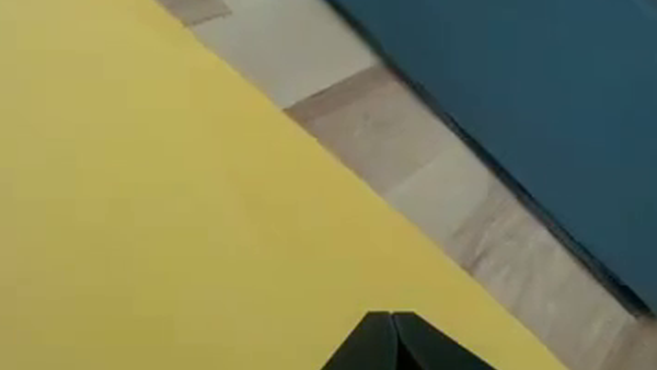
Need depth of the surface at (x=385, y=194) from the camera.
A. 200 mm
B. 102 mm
A

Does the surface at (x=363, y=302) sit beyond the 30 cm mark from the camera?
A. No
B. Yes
A

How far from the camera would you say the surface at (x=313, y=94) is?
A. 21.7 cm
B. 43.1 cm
A

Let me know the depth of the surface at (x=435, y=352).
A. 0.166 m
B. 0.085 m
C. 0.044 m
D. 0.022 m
B

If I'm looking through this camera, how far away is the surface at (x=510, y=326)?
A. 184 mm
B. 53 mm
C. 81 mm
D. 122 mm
A

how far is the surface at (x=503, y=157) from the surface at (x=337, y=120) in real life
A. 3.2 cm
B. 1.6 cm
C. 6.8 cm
C

